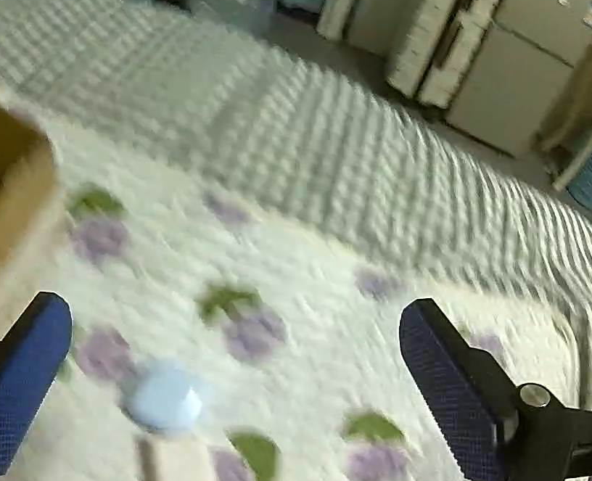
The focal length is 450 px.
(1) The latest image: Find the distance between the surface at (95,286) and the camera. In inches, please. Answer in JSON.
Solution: {"estimate_in": 12.7}
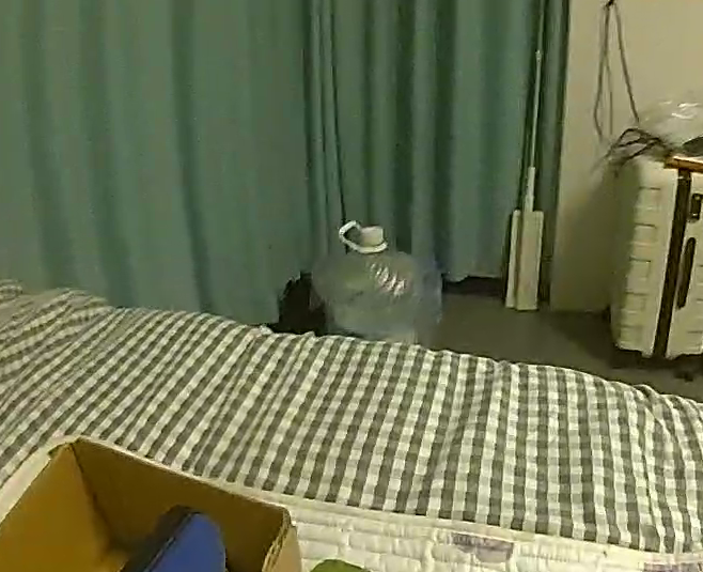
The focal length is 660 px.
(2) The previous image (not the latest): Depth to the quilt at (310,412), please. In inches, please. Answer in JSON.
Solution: {"estimate_in": 12.7}
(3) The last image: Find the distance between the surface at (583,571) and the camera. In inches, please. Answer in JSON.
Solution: {"estimate_in": 16.3}
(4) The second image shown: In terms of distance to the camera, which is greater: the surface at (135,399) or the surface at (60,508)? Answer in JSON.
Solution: {"estimate": "surface at (135,399)"}
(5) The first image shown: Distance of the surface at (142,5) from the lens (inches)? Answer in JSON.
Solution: {"estimate_in": 19.4}
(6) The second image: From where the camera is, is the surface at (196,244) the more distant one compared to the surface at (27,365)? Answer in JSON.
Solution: {"estimate": true}
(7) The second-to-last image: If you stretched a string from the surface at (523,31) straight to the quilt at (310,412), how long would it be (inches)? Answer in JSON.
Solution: {"estimate_in": 65.2}
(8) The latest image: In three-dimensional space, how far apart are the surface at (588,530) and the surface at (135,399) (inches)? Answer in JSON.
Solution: {"estimate_in": 17.3}
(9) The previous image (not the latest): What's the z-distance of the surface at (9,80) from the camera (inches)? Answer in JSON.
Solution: {"estimate_in": 14.9}
